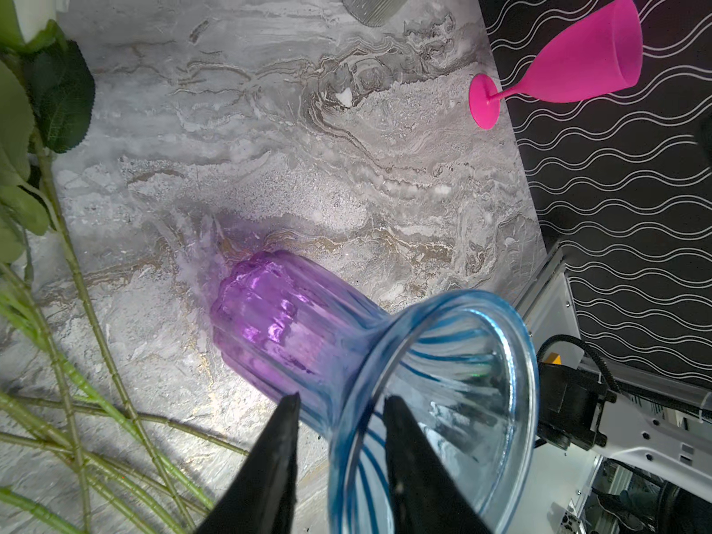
Is pixel column 348, row 450 farther from the camera than pixel column 166, row 89, or is it the other way around? Reply in plain English. Answer: From the camera's viewpoint, the farther of pixel column 348, row 450 and pixel column 166, row 89 is pixel column 166, row 89.
Find the distance between pixel column 41, row 318 and the camera. Answer in cm. Reply in plain English. Answer: The distance from the camera to pixel column 41, row 318 is 17.7 centimeters.
Pixel column 214, row 111 is how far from the camera (cm)? Reply in plain English. Answer: From the look of it, pixel column 214, row 111 is 24.5 centimeters from the camera.
Which lies at the greater depth: pixel column 609, row 123 or pixel column 41, row 379? Reply in plain English. Answer: Comparing pixel column 41, row 379 and pixel column 609, row 123, the more distant object is pixel column 609, row 123.
So how far away from us is pixel column 106, row 114 in this picture (cm)? Reply in plain English. Answer: The distance from the camera to pixel column 106, row 114 is 20.6 centimeters.
dist pixel column 166, row 89 to pixel column 41, row 379 (cm)? Reply in plain English. Answer: The vector from pixel column 166, row 89 to pixel column 41, row 379 has a length of 21.6 centimeters.
